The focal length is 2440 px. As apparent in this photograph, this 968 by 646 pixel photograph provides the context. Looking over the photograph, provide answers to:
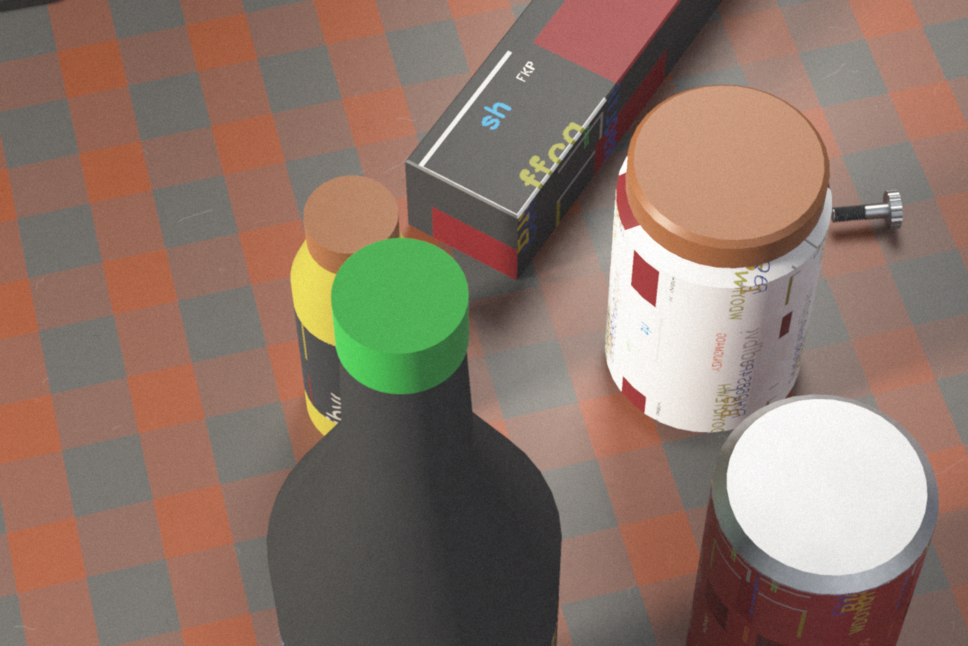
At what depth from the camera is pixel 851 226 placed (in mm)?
904

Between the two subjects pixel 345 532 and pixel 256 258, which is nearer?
pixel 345 532

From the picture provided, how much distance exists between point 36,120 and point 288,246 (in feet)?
0.38

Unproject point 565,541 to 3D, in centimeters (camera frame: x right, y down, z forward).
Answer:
(2.8, 7.5, 83.5)

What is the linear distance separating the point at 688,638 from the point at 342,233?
17.5 cm

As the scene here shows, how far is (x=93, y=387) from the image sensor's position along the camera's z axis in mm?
868

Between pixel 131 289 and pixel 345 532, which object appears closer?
pixel 345 532

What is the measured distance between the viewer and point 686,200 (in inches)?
30.16

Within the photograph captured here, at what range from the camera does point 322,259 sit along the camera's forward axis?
770 mm

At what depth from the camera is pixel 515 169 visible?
867 millimetres

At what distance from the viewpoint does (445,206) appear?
0.88 meters

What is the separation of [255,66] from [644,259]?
0.755 ft

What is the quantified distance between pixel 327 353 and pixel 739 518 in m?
0.17

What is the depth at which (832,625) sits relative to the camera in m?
0.71

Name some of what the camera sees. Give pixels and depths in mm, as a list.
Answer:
- can [813, 528]: 700 mm

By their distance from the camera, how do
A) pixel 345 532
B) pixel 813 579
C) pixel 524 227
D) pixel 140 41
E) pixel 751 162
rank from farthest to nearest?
pixel 140 41
pixel 524 227
pixel 751 162
pixel 813 579
pixel 345 532

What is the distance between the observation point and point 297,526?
1.990 ft

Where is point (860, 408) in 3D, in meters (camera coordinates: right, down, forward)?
(0.112, 0.025, 0.721)
